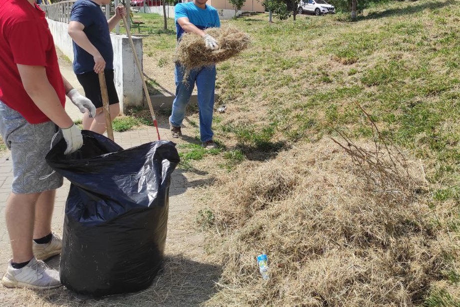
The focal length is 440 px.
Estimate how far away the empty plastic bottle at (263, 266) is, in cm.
287.9
